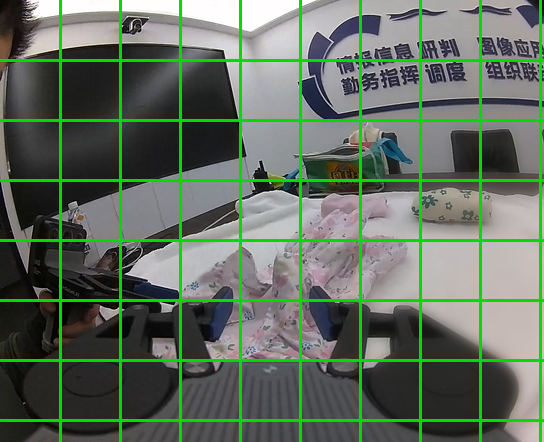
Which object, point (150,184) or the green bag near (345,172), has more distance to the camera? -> point (150,184)
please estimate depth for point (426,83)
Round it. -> 1.9 meters
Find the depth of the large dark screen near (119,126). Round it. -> 1.7 meters
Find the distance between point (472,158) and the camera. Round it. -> 1.2 meters
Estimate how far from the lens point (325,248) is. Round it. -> 0.3 meters
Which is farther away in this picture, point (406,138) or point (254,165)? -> point (254,165)
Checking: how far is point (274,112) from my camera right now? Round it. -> 3.1 meters
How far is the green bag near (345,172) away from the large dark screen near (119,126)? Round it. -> 1.9 meters
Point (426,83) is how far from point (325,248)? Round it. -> 2.6 meters
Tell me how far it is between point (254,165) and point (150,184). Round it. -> 1.3 meters
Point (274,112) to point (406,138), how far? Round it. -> 1.7 meters
